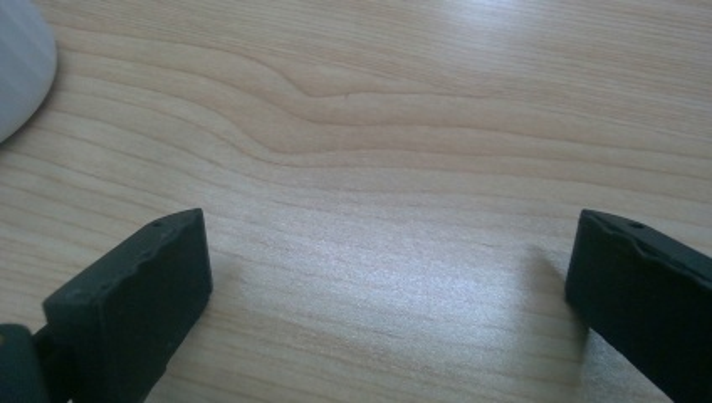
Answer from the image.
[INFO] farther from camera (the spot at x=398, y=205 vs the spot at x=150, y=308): the spot at x=398, y=205
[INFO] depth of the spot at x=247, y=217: 10.7 centimeters
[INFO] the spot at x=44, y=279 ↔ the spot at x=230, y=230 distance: 5.0 centimeters
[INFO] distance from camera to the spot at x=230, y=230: 10.5 centimeters
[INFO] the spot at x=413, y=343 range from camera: 9.3 centimeters
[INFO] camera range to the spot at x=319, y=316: 9.5 centimeters
